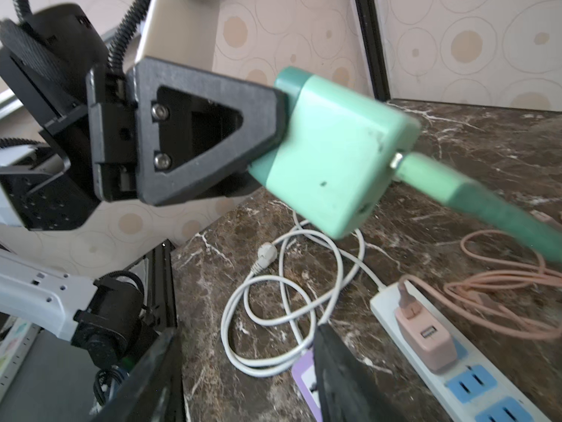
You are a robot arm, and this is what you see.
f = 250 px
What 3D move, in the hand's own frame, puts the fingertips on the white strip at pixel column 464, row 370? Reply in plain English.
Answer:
189mm right, 137mm down and 67mm forward to reach the white strip at pixel column 464, row 370.
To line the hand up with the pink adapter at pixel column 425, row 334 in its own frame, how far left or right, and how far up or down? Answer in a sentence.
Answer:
The in-plane displacement from the gripper axis to the pink adapter at pixel column 425, row 334 amounts to 149mm right and 104mm down.
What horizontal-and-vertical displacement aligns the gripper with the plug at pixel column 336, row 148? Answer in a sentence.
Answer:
Go 28mm right and 65mm up.
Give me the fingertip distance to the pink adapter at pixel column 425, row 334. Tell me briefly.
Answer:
197mm in a straight line.
